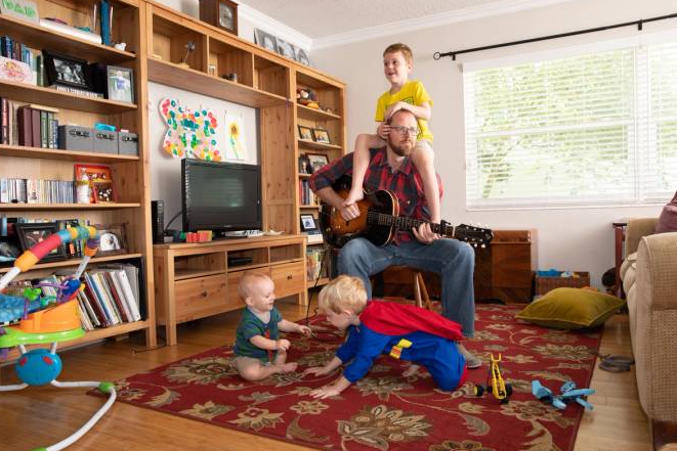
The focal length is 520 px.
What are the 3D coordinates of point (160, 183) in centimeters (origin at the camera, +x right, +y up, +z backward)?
(-122, 29, -354)

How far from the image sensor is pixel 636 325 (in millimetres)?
1726

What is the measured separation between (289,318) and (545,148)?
2.55m

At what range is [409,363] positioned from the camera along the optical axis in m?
2.34

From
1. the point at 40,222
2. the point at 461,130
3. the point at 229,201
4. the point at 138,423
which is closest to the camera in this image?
the point at 138,423

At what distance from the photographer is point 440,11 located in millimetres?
4568

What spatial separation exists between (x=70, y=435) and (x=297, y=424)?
714 millimetres

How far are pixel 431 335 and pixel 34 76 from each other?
7.26ft

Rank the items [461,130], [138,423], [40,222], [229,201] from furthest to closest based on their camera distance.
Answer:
1. [461,130]
2. [229,201]
3. [40,222]
4. [138,423]

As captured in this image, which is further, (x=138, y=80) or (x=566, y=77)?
(x=566, y=77)

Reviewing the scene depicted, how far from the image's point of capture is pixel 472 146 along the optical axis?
4.61 m

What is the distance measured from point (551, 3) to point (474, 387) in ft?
11.6

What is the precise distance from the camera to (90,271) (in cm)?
270

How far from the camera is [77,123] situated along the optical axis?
2914mm

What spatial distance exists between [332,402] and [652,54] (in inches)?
146

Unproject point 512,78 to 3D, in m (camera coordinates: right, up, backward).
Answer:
(1.48, 1.25, -4.41)

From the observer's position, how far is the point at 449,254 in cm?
235

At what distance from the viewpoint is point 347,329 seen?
2.39 metres

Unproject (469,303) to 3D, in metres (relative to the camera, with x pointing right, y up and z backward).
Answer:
(0.58, -0.35, -2.32)

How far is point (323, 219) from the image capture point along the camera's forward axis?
2.89m

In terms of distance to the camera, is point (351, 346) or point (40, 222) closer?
point (351, 346)

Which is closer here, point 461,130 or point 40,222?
point 40,222

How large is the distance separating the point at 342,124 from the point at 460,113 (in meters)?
1.12
